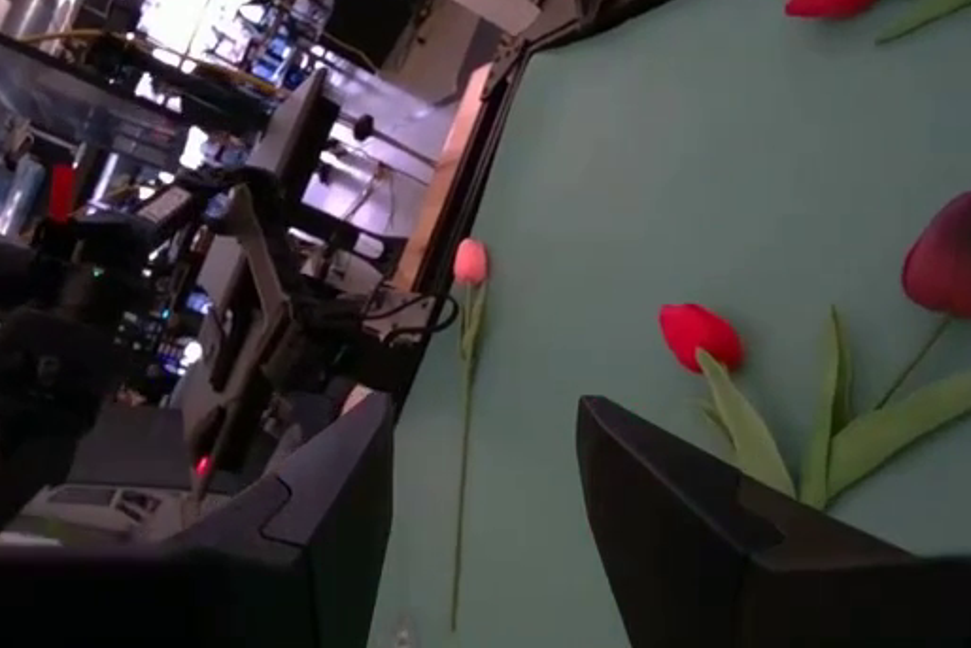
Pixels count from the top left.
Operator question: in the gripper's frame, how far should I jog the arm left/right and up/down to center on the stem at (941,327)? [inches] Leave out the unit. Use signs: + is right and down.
(7.8, 1.4)
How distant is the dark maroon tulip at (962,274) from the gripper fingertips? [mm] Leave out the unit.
219
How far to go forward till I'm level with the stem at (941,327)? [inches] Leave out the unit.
5.3
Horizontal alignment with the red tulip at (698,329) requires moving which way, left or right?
right
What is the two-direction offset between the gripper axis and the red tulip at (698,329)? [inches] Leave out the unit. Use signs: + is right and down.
(5.0, 2.5)
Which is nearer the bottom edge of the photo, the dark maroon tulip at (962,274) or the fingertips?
the fingertips
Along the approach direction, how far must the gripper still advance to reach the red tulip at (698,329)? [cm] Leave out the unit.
19.7
